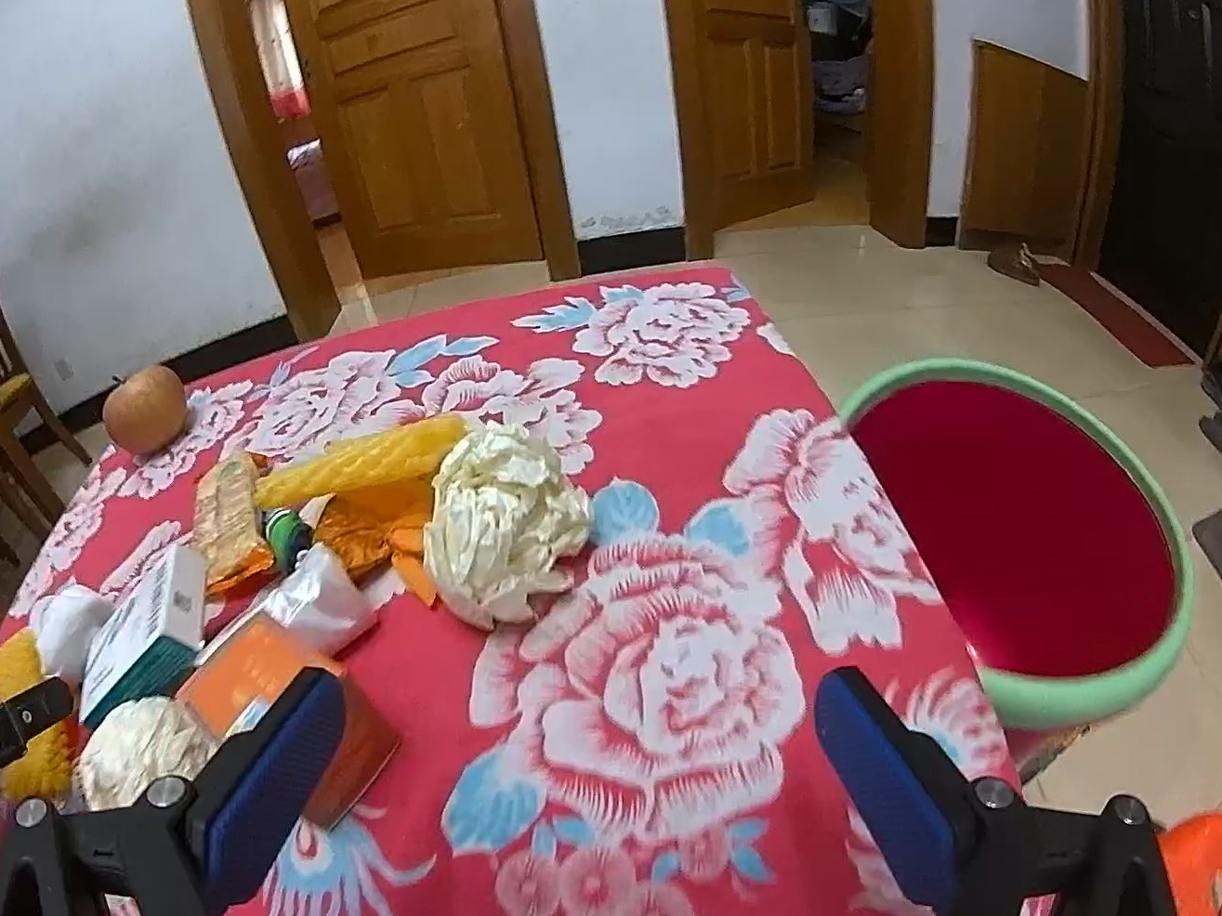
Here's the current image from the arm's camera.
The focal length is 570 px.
Prompt: Would the centre of the photo get closer to the orange box seen at (250, 664) if the orange box seen at (250, 664) were nudged slightly leftward?
Response: No

Prompt: Someone sharing the camera's viewpoint is told to glance toward the orange box seen at (250, 664). With 12 o'clock straight ahead, should they glance nearer 3 o'clock or 9 o'clock?
Response: 9 o'clock

